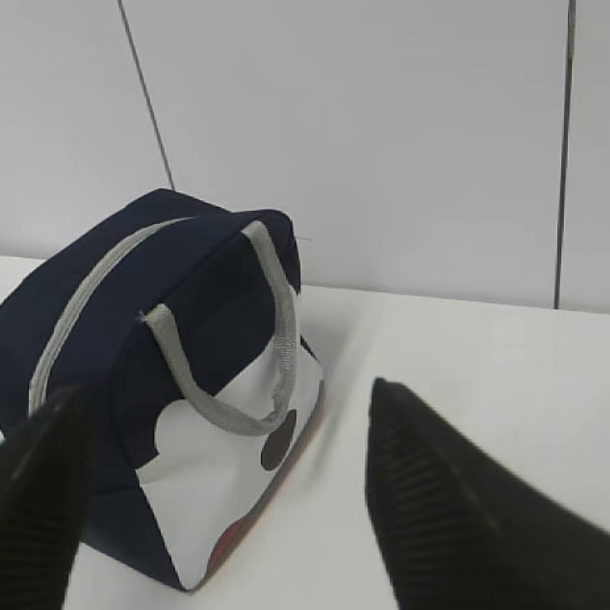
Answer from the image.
if the hand moves 0.4 m straight ahead, does it still fall short of the bag at [124, 318]
True or false?
False.

Side offset from my fingertips to the bag at [124, 318]? Measure in m. Leave out the unit. Count right as positive.
-0.056

